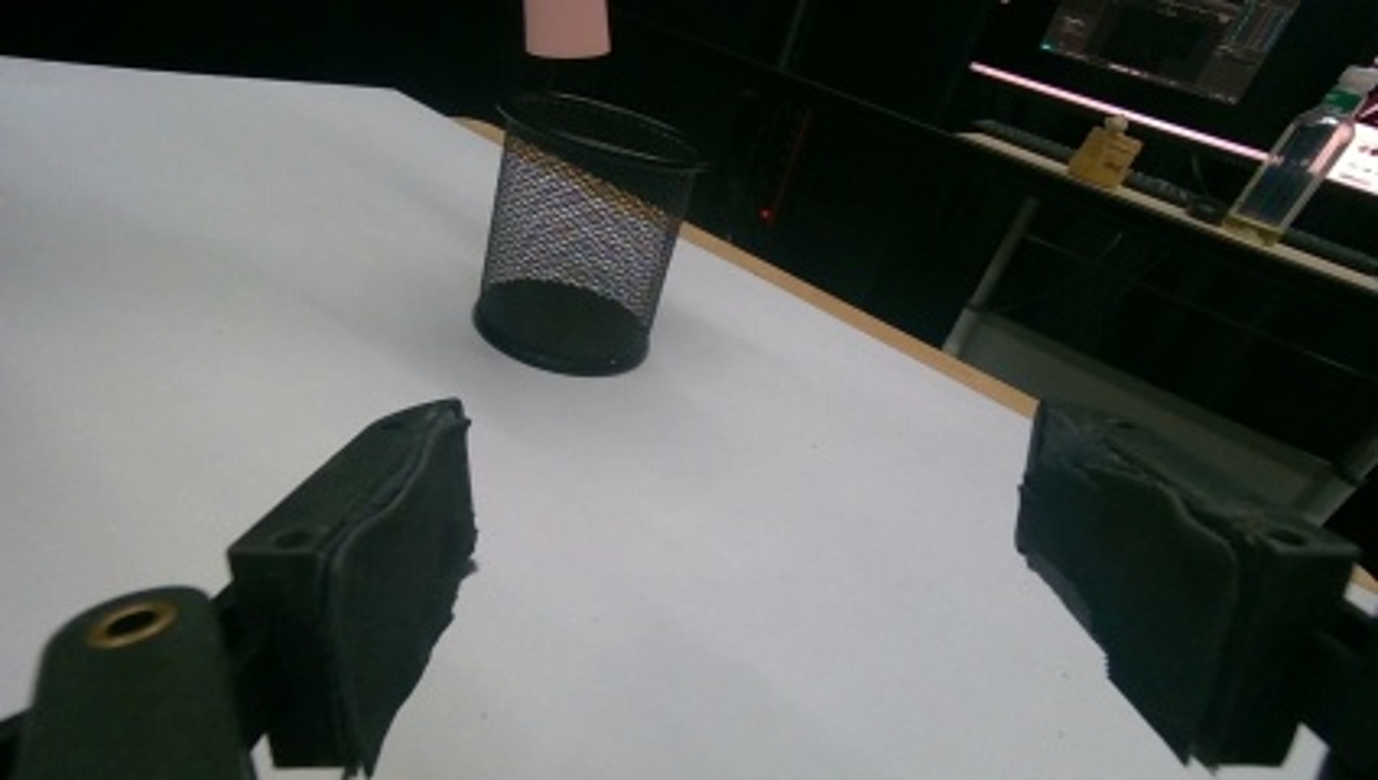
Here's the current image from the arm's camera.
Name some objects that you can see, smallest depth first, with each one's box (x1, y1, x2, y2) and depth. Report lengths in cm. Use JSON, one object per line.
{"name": "black mesh pen holder", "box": [474, 94, 702, 377], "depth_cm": 26.9}
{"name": "clear plastic bottle", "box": [1222, 65, 1378, 247], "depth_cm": 102.7}
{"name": "small yellow bottle", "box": [1069, 114, 1141, 188], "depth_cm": 112.6}
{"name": "computer monitor", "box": [972, 0, 1378, 159], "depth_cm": 129.7}

